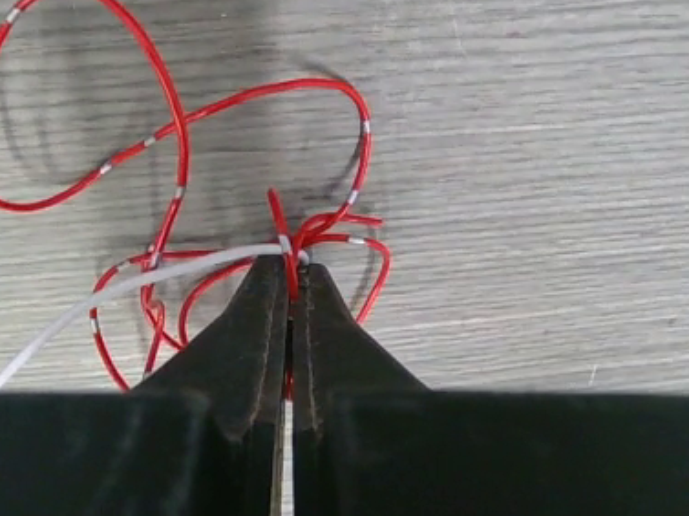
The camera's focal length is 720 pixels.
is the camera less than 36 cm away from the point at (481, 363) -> yes
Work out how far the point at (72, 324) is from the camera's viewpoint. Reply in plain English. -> The z-distance from the camera to the point at (72, 324) is 15.7 cm.
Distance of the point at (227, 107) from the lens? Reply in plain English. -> The point at (227, 107) sits 12.9 cm from the camera.
